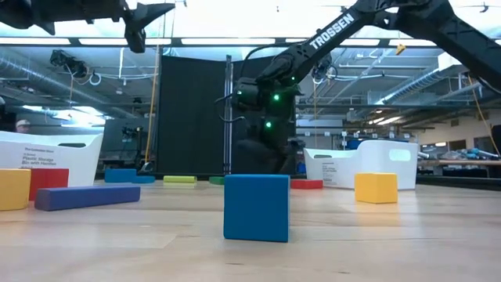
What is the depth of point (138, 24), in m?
0.45
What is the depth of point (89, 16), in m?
0.42
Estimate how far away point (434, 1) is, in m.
0.42
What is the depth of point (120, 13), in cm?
44.1
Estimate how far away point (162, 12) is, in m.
0.45
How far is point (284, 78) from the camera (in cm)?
51.9
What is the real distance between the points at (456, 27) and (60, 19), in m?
0.65
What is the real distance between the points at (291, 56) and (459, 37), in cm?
27.5
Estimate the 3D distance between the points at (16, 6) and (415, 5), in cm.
63.6
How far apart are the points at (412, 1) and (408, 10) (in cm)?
1.4
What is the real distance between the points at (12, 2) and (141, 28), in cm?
17.9
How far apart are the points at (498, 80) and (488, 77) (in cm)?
1.7
